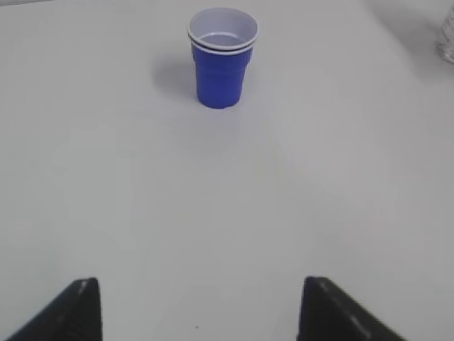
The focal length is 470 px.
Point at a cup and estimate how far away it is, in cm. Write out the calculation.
Location: (223, 33)
Edge pixels: (223, 8), (223, 107)
Span in pixels = 107 - 8 = 99 px
Physical span ≈ 10.5 cm
Distance from the camera = focal length × physical span / span in pixels = 470 × 10.5 / 99 = 49.8 cm
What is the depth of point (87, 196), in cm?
44.5
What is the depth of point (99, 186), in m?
0.45
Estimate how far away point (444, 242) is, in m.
0.42
